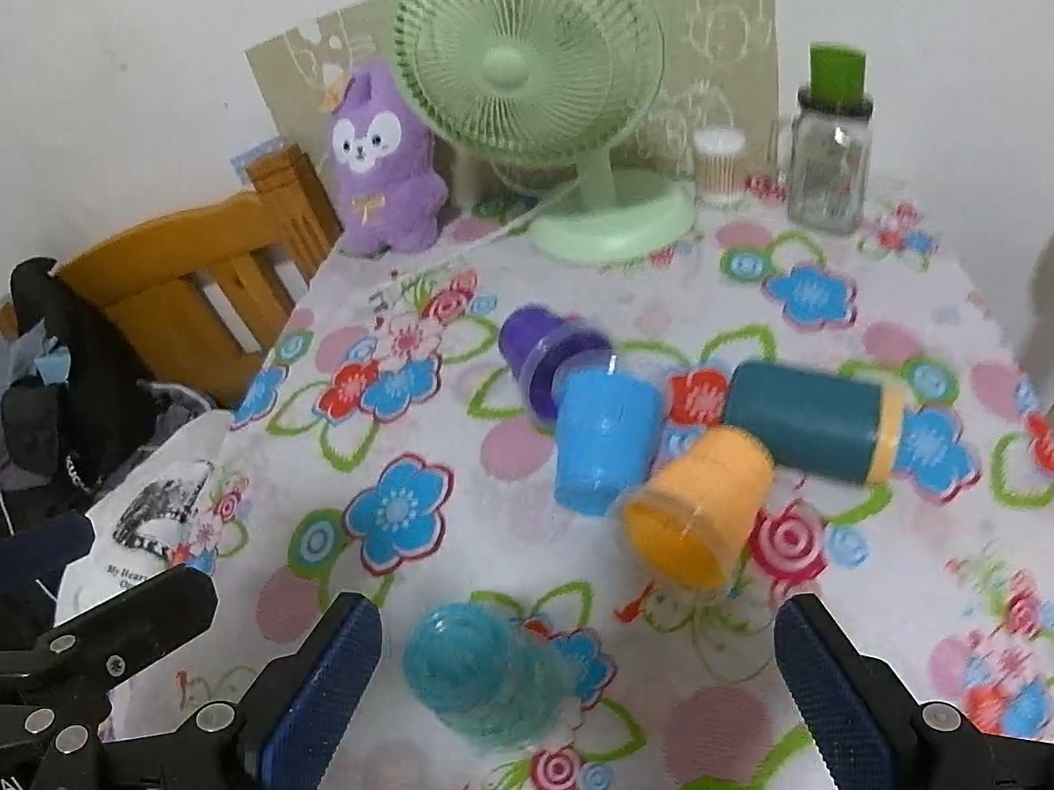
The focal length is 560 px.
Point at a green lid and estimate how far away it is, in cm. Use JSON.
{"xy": [836, 67], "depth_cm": 36.5}
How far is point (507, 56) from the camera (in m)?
0.318
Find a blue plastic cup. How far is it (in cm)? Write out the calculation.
Location: (608, 424)
Endpoints: (600, 516), (615, 358)
Size in pixels = √((615 − 600)² + (516 − 358)²) = 159 px
True size ≈ 9.5 cm
Depth = focal length × true size ÷ size in pixels = 560 × 9.5 ÷ 159 = 33.5 cm
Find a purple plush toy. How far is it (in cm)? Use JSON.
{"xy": [390, 190], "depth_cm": 52.9}
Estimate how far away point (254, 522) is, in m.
0.394
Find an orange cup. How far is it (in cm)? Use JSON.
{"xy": [689, 519], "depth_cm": 25.9}
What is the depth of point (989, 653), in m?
0.245
